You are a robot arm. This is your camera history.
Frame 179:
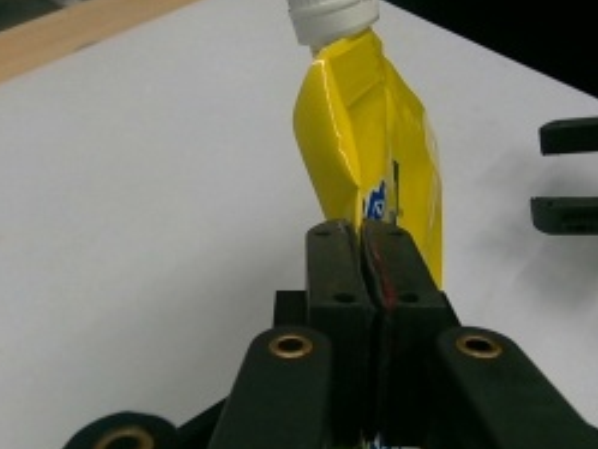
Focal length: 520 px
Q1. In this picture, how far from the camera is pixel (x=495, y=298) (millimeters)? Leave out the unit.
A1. 298

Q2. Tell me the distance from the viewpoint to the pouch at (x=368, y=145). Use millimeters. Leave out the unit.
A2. 112

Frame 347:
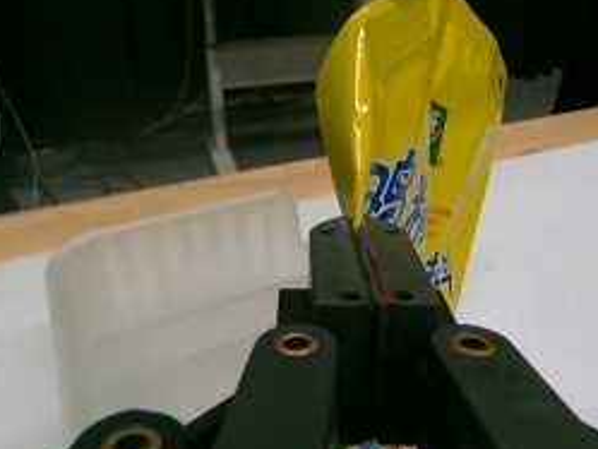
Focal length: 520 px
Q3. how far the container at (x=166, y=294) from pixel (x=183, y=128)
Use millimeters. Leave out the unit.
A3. 1686

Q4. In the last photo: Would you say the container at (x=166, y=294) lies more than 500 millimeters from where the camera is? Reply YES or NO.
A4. NO.

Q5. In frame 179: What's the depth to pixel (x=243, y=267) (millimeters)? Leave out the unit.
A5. 292

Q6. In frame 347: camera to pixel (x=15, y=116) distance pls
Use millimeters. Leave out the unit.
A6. 1647

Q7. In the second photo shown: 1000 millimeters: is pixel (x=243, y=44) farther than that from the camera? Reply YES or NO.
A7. YES.

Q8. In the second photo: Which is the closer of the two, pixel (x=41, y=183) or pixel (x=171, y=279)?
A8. pixel (x=171, y=279)

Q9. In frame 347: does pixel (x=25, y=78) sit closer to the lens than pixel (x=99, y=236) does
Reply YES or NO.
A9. NO.

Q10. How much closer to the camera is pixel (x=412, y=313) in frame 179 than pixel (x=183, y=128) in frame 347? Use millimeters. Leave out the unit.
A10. 1806

